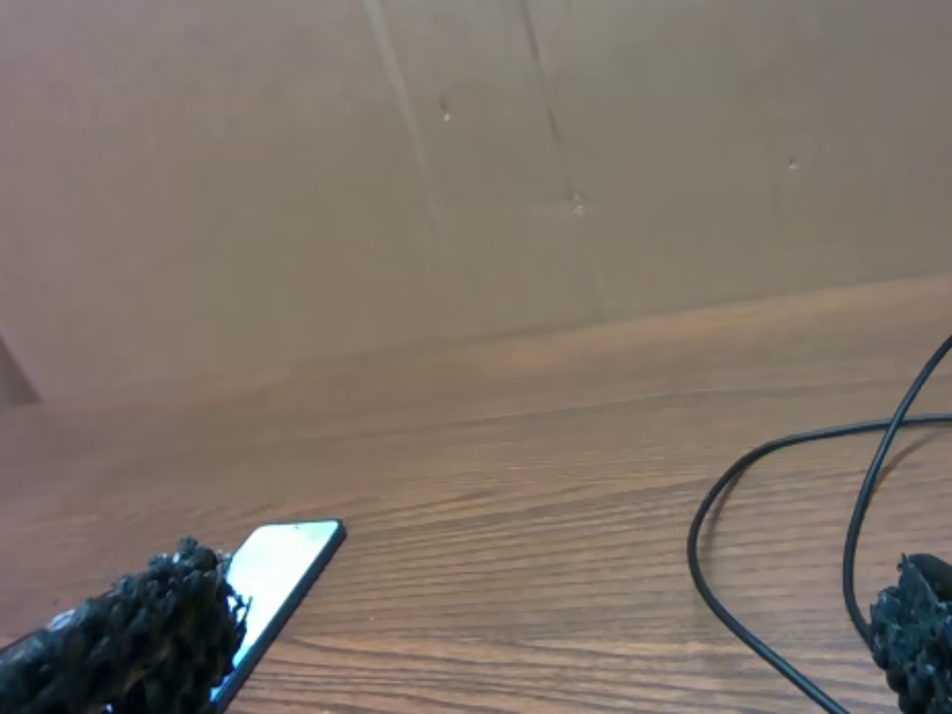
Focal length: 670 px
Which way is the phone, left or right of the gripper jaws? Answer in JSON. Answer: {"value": "left"}
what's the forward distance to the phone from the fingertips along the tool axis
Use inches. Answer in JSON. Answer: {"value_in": 10}
